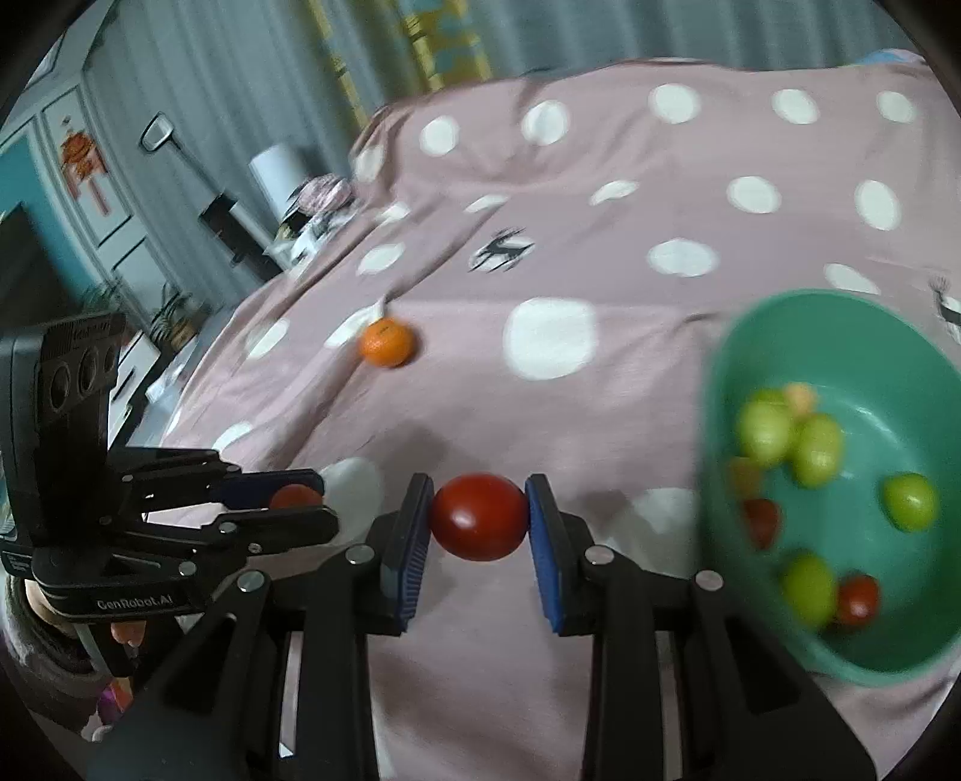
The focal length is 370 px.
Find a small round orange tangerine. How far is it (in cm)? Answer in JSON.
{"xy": [388, 343], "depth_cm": 29.6}
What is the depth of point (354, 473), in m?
0.251
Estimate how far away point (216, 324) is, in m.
1.744
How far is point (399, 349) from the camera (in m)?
0.301
